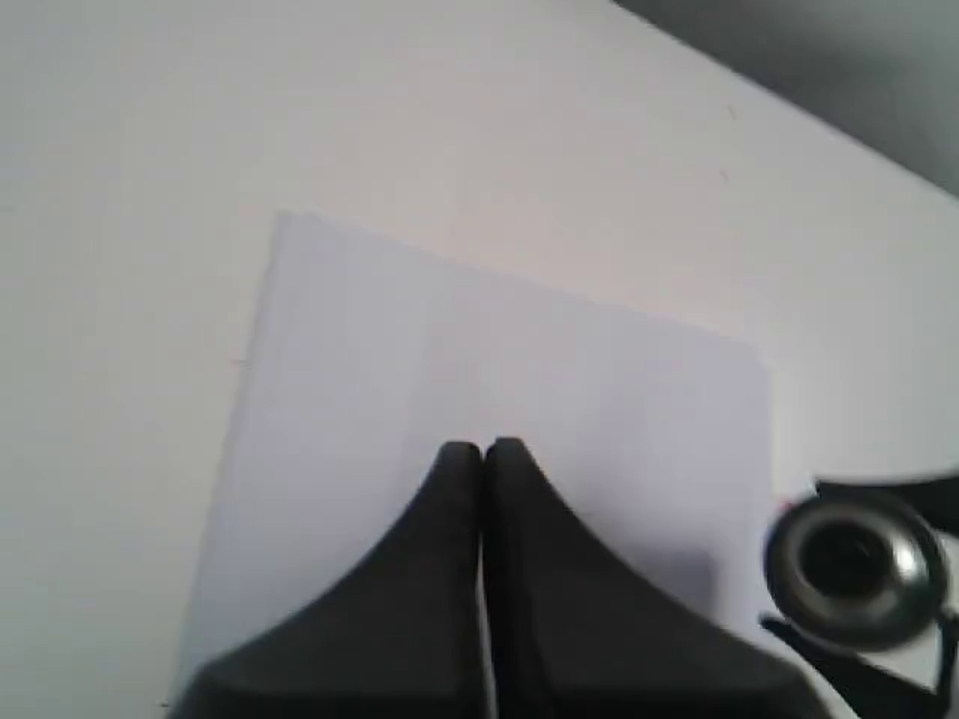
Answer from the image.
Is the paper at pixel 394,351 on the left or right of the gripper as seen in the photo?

left

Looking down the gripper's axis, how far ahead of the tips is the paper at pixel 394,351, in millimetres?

210

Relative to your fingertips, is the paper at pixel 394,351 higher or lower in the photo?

higher

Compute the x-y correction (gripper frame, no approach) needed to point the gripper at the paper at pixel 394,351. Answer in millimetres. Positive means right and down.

(-39, 57)

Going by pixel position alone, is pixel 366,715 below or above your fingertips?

below

